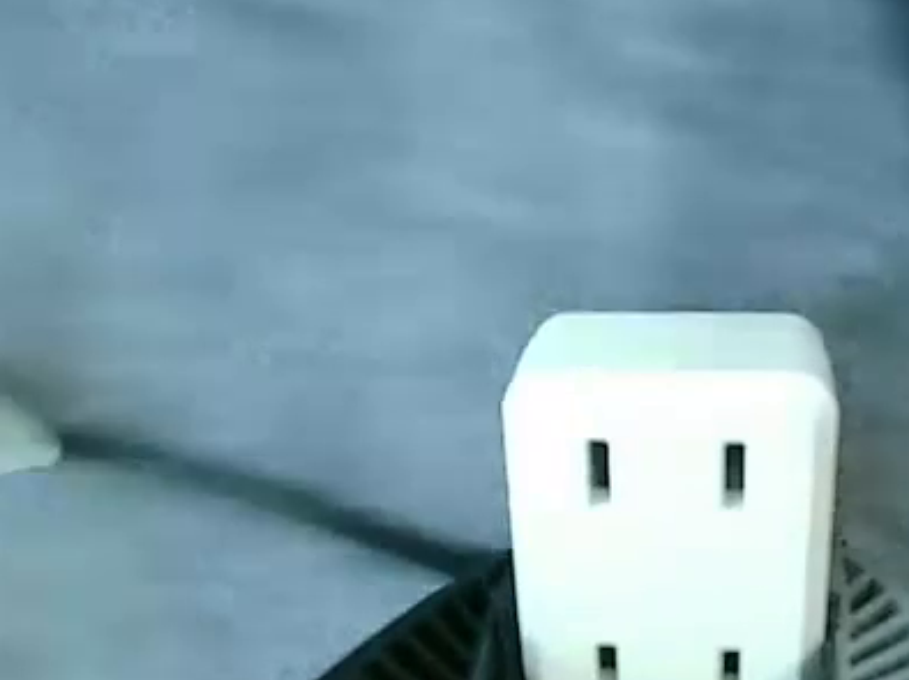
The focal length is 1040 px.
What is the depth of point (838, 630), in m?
0.11
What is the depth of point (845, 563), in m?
0.12
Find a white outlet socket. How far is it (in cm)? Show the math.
Position in the image: (667, 540)
Endpoints: (513, 563), (829, 567)
Size in pixels = √((829 - 513)² + (567 - 563)²) = 316 px
Physical size ≈ 3.3 cm
Distance from the camera = focal length · physical size / size in pixels = 1040 · 3.3 / 316 = 10.9 cm
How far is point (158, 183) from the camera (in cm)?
12.5
